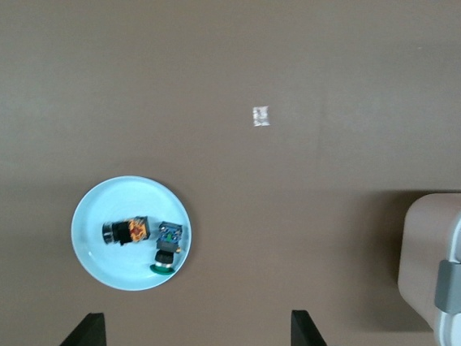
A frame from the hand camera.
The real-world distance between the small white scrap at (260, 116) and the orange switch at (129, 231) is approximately 26.8 centimeters.
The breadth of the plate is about 18.8 centimeters.
